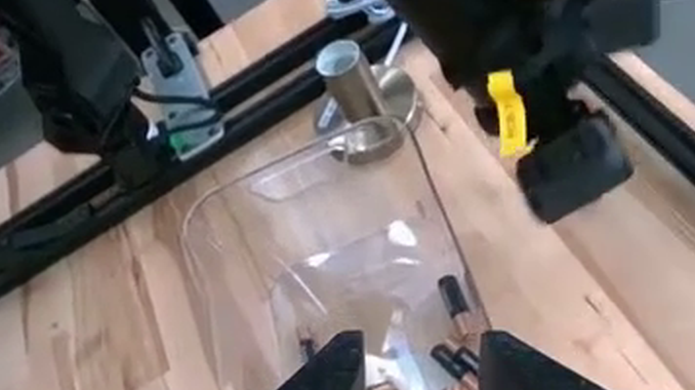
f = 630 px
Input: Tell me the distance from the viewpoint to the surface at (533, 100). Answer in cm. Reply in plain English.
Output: Measured from the camera, the surface at (533, 100) is 34.8 cm away.
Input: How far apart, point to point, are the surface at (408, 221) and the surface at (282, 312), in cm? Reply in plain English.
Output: The surface at (408, 221) and the surface at (282, 312) sit about 12.4 cm from each other.
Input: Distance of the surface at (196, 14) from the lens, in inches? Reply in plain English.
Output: From the lens, the surface at (196, 14) is about 64.5 in away.
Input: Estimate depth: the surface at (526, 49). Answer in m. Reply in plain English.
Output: From the lens, the surface at (526, 49) is about 0.326 m away.
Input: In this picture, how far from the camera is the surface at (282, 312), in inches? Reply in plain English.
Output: The distance from the camera to the surface at (282, 312) is 19.6 in.
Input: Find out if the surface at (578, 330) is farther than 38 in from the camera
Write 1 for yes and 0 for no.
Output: 0
